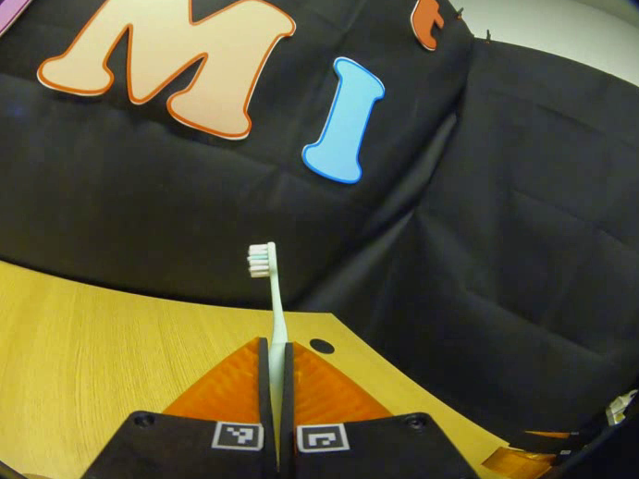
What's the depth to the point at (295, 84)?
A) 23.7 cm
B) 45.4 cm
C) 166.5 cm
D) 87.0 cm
B
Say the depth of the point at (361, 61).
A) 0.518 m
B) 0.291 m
A
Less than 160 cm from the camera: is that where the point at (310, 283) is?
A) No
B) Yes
B
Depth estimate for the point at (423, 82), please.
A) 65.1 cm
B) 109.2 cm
A
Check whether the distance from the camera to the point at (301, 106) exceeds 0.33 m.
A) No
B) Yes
B
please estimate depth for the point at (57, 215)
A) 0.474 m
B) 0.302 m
B
